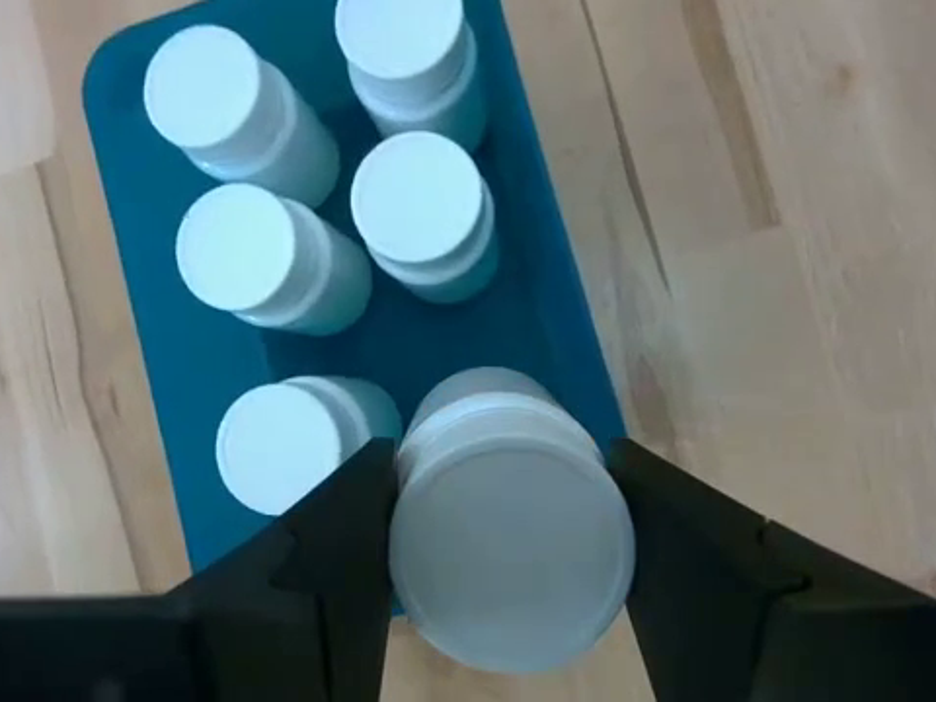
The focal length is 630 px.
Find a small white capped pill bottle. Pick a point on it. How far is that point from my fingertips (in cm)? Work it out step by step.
Where the fingertips would meet: pixel (502, 467), depth ≈ 11.0 cm
Small white capped pill bottle: pixel (511, 515), depth ≈ 8.7 cm
Forward = object depth - fingertip depth = 8.7 - 11.0 = -2.3 cm
Right of the fingertips ≈ -0.1 cm
Down from the fingertips ≈ 0.3 cm
Total distance = √(forward² + right² + down²) = √((-2.3)² + (-0.1)² + 0.3²) = 2.3 cm
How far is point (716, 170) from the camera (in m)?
0.23
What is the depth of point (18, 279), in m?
0.26
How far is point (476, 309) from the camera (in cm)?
23.6
